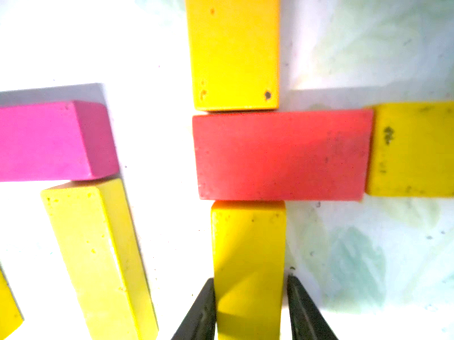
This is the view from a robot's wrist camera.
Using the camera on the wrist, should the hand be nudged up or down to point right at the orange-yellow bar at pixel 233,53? Up.
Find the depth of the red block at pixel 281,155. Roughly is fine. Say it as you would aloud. Seven centimetres.
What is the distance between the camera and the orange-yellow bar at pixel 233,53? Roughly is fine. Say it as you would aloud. Six centimetres.
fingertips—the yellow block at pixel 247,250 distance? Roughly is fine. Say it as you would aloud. Three centimetres.
